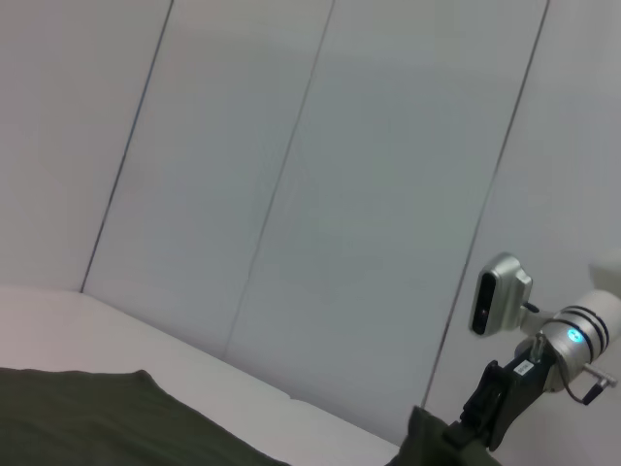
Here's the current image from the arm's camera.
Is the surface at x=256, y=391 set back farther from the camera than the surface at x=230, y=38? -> no
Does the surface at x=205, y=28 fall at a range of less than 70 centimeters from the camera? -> no
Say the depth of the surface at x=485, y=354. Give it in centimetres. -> 89.3 centimeters
